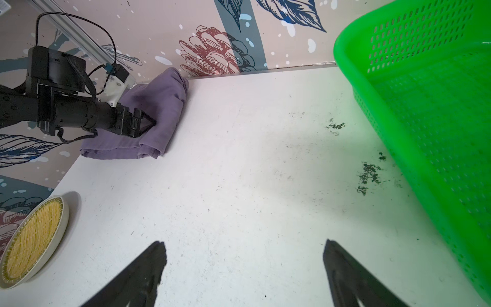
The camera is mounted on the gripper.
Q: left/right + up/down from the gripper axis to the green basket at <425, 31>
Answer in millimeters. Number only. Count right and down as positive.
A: 268, -123
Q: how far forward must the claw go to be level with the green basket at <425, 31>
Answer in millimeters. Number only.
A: 243
